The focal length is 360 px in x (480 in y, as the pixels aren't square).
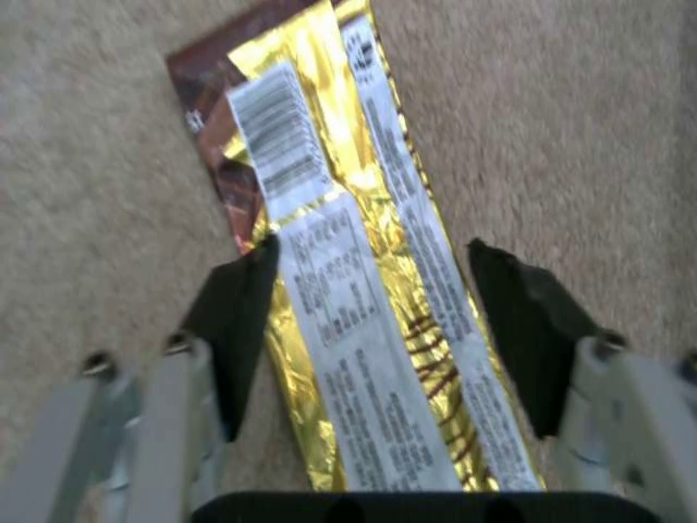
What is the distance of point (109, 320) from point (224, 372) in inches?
2.45

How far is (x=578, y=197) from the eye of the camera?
170 mm

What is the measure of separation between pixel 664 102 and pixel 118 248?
277 millimetres

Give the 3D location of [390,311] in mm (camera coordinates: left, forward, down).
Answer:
(-16, 134, 14)

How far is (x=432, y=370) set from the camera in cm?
13.4

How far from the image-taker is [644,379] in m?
0.07

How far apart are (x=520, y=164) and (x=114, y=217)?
0.17 m

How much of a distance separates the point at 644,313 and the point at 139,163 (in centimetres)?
22.5

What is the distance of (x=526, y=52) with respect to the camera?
177mm

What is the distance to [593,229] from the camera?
168 mm

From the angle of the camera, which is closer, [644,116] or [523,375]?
[523,375]

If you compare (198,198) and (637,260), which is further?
(637,260)

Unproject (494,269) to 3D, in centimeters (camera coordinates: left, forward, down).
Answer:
(-4.7, 11.4, 0.2)

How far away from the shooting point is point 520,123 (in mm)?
167

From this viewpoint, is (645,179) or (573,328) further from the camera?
(645,179)

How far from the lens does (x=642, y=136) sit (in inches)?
7.47

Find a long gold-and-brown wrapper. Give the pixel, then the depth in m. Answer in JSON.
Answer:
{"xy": [363, 290], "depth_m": 0.133}

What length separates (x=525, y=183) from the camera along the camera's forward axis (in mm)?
162
